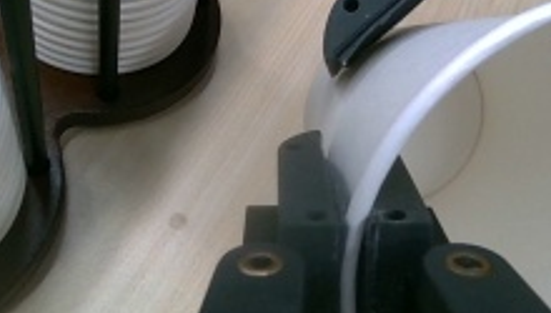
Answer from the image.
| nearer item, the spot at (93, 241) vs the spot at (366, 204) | The spot at (366, 204) |
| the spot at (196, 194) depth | 20.4 cm |
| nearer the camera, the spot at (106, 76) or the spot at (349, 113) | The spot at (349, 113) |
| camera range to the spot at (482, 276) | 6.7 cm |
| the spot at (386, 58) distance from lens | 10.2 cm |
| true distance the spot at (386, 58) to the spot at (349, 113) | 1.8 cm |
